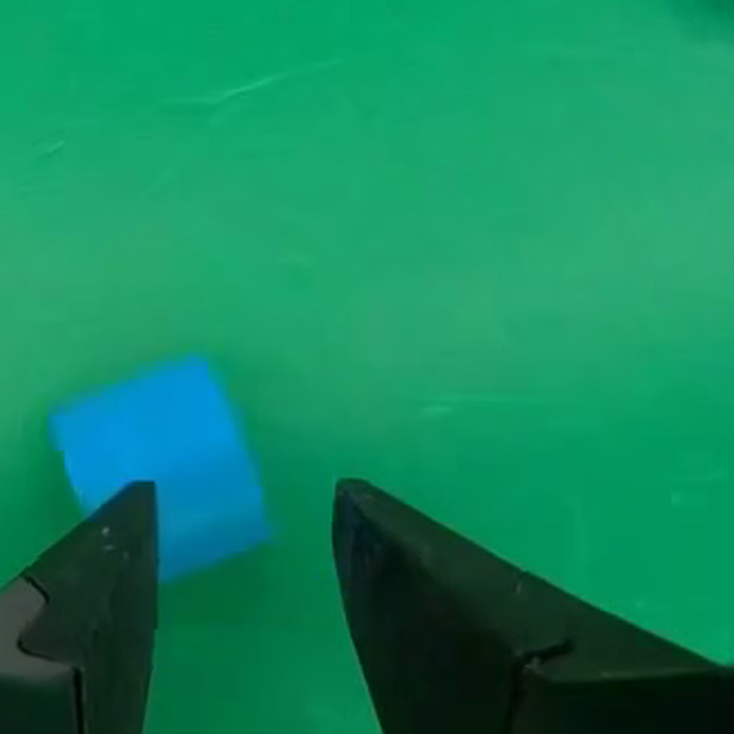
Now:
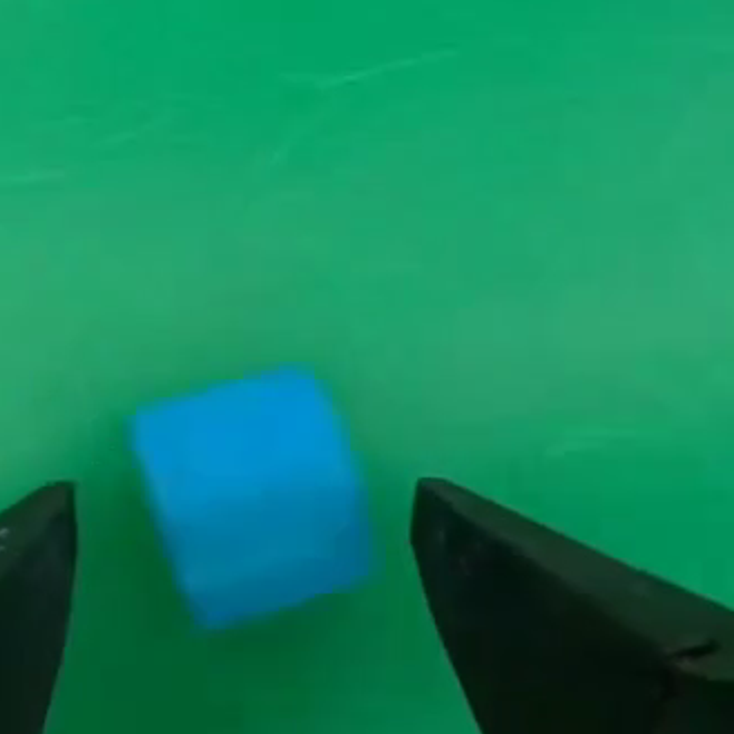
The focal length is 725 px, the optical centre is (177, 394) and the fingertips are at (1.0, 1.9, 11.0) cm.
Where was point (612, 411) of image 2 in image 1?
[467, 379]
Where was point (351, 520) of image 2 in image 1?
[247, 489]
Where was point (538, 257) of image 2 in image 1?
[402, 247]
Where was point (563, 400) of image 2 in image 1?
[424, 371]
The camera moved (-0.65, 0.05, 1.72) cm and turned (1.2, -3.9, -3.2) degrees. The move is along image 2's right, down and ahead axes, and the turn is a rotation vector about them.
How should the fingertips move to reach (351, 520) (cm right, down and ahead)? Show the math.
Same point in image 1: (247, 489)
Lens distortion: small
Corrected for the turn = (247, 489) rotated by (-1.2, 3.9, 3.2) degrees = (292, 511)
Parallax in x = 292 - 351 = -59 px
Pixels from centre = 292 - 177 = 115 px
Depth = (focal length × move right - pixels from centre × move ahead) / parallax = (725 × (-0.65) - 115 × 1.72) / (-59) = (-471.25 - 197.8) / (-59) = -669.05 / (-59) = 11.3 cm
Right of the camera = (x - centre x) × depth / focal length = (351 - 177) × 11.3 / 725 = 2.7 cm
Down from the camera = (y - centre y) × depth / focal length = (520 - 394) × 11.3 / 725 = 2.0 cm
From the fingertips = (right, down, depth) - fingertips = (2.7, 2.0, 11.3) - (1.0, 1.9, 11.0) = (1.7, 0.1, 0.3) cm
Would closing now pinch that exact spot? yes
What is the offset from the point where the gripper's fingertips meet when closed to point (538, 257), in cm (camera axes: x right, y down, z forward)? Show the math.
Same point in image 1: (402, 247)
Lens distortion: small
Corrected for the turn = (402, 247) rotated by (-1.2, 3.9, 3.2) degrees = (464, 274)
Parallax in x = 464 - 538 = -74 px
Pixels from centre = 464 - 177 = 287 px
Depth = (focal length × move right - pixels from centre × move ahead) / parallax = (725 × (-0.65) - 287 × 1.72) / (-74) = (-471.25 - 493.64) / (-74) = -964.89 / (-74) = 13.0 cm
Right of the camera = (x - centre x) × depth / focal length = (538 - 177) × 13.0 / 725 = 6.5 cm
Down from the camera = (y - centre y) × depth / focal length = (257 - 394) × 13.0 / 725 = -2.5 cm
From the fingertips = (right, down, depth) - fingertips = (6.5, -2.5, 13.0) - (1.0, 1.9, 11.0) = (5.5, -4.4, 2.0) cm
Would closing now pinch that exact spot? no
